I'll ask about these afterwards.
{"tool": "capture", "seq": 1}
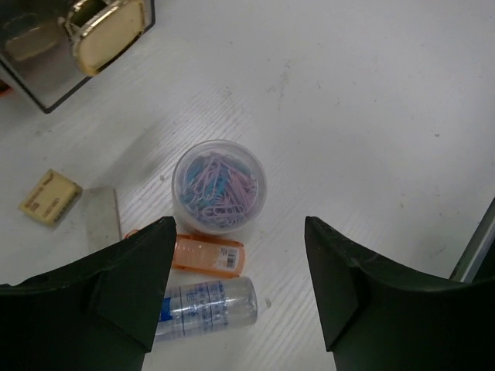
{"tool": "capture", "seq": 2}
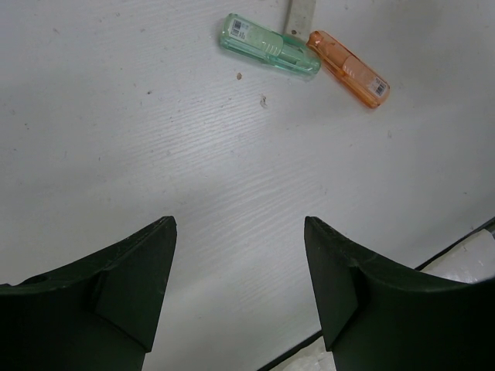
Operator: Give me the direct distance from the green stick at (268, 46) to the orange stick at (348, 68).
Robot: 7.1 cm
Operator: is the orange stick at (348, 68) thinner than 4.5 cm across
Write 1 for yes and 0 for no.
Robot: 1
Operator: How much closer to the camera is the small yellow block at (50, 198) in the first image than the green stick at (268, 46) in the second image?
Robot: 3.7 cm
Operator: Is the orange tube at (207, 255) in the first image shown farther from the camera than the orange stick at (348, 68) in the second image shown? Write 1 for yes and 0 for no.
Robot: 0
